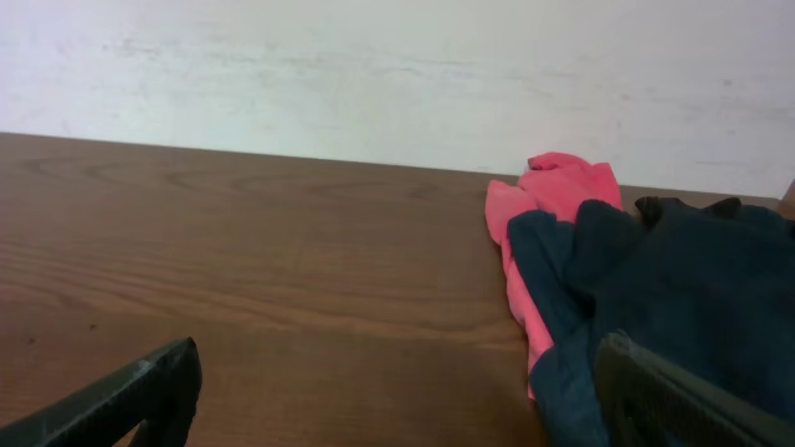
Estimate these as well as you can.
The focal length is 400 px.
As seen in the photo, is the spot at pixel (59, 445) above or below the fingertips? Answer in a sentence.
In the photo, the spot at pixel (59, 445) is below the fingertips.
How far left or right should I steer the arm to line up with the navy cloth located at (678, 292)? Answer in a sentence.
The arm's lateral step to align the jaws with the navy cloth located at (678, 292) is 0.224 m right.
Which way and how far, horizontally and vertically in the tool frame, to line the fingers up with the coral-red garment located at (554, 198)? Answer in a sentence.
Aligning the claw with the coral-red garment located at (554, 198) in the gripper's frame takes 0.187 m right and 0.100 m down.
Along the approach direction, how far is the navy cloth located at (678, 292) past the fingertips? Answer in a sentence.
The approach-axis offset between the TCP and the navy cloth located at (678, 292) is 0.194 m.
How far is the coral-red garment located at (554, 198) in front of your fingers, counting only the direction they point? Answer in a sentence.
The coral-red garment located at (554, 198) lies ahead of the gripper tips, along the gripper axis, by 0.372 m.
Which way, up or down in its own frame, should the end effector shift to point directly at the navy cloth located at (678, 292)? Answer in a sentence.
In the gripper frame, pointing straight at the navy cloth located at (678, 292) requires the gripper to move down.
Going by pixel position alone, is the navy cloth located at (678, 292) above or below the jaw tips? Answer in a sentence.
The navy cloth located at (678, 292) appears above the jaw tips in the image.
